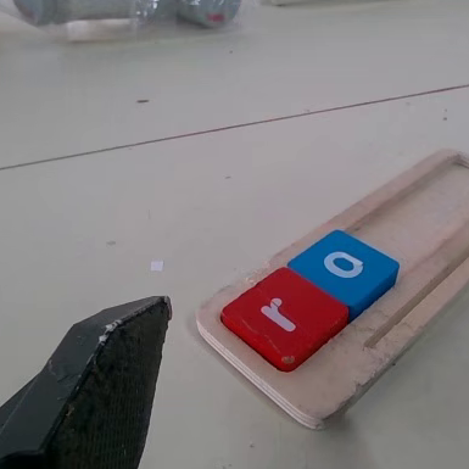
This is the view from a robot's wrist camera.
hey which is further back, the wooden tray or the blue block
wooden tray
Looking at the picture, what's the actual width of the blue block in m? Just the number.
0.030
